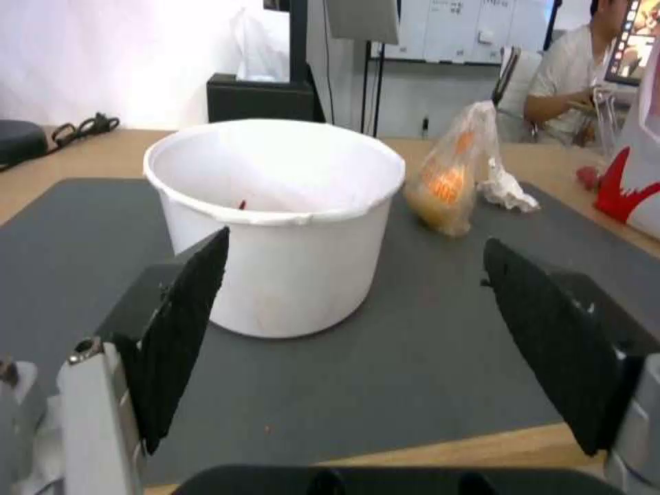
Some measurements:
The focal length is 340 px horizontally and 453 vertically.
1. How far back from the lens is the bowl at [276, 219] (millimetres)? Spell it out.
Two hundred twenty-four millimetres.
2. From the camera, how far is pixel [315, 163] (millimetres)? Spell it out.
Three hundred ninety-eight millimetres.
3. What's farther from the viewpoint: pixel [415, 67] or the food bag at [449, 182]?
Pixel [415, 67].
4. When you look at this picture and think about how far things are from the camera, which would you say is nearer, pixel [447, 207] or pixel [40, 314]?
Pixel [40, 314].
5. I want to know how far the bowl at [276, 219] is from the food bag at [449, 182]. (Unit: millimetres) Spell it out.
Two hundred sixty-nine millimetres.
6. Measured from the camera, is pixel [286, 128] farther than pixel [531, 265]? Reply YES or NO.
YES.
